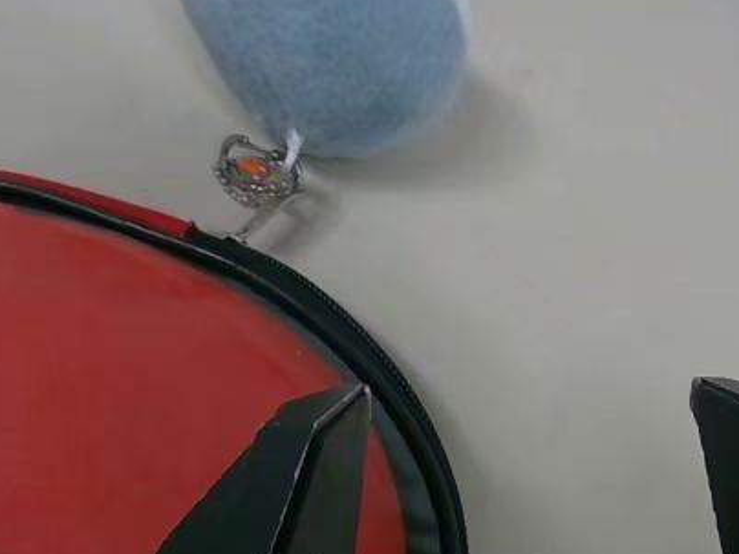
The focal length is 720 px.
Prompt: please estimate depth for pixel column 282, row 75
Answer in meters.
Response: 0.188 meters.

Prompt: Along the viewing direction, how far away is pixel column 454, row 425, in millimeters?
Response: 178 millimeters.

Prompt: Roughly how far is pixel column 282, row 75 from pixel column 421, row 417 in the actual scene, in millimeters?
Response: 92 millimeters.

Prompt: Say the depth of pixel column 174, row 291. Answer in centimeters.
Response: 17.5 centimeters.

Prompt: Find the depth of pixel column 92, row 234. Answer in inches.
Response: 7.0 inches.

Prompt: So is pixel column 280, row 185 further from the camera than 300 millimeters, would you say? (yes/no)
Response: No.

